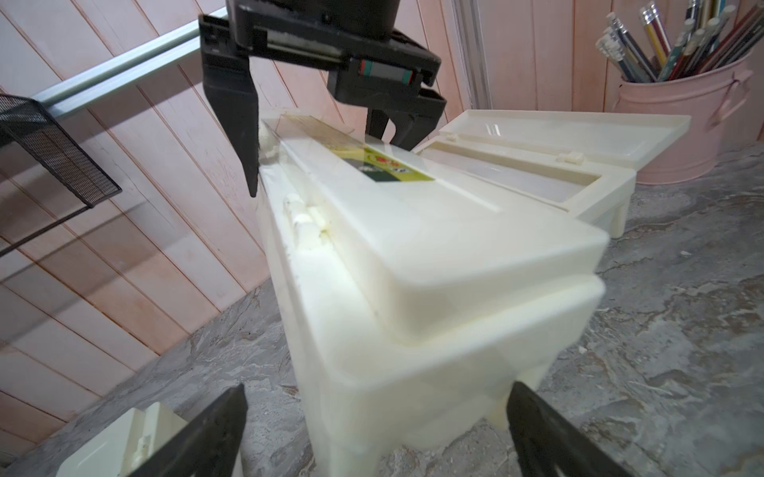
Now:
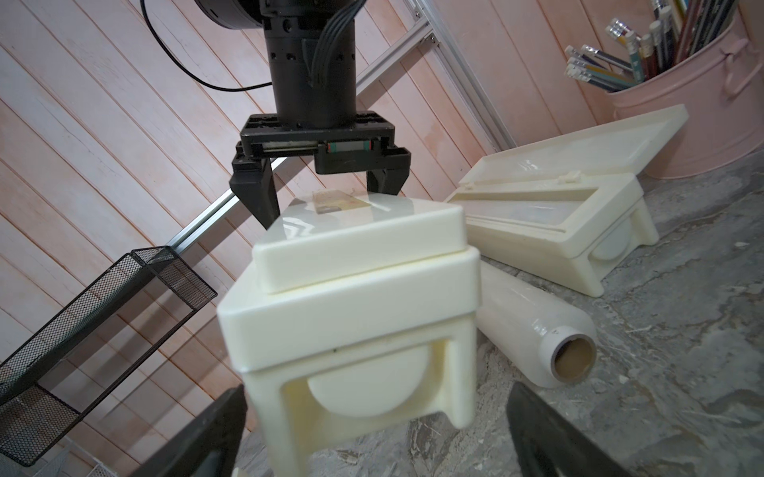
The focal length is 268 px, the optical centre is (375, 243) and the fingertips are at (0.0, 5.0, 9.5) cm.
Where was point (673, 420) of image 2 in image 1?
[621, 388]
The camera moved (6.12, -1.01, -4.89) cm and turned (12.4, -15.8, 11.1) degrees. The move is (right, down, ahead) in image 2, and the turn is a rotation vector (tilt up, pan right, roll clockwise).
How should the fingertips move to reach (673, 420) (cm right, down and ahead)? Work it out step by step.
In image 1: (621, 388)
Lens distortion: small
Without the rotation = (621, 388) rotated by (-12.4, 15.8, -11.1) degrees = (945, 474)
Disparity in x = 945 − 673 = 272 px
Pixels from centre = 945 − 375 = 570 px
Depth = (focal length × move right − pixels from centre × move ahead) / disparity = (268 × 6.12 − 570 × (-4.89)) / 272 = (1640.16 − (-2787.3)) / 272 = 4427.46 / 272 = 16.3 cm
Right of the camera ≈ 18.2 cm
Down from the camera ≈ 10.1 cm
From the fingertips = (right, down, depth) − fingertips = (18.2, 10.1, 16.3) − (0.0, 5.0, 9.5) = (18.2, 5.1, 6.8) cm
Between the fingers? no
